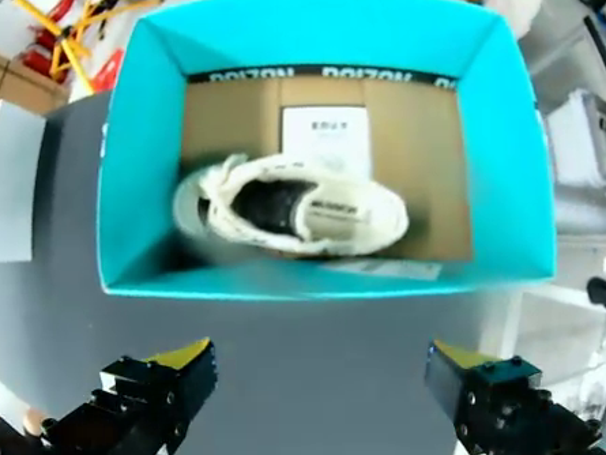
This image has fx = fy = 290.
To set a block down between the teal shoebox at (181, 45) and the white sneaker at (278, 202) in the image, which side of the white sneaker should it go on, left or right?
left
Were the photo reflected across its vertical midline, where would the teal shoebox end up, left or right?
right
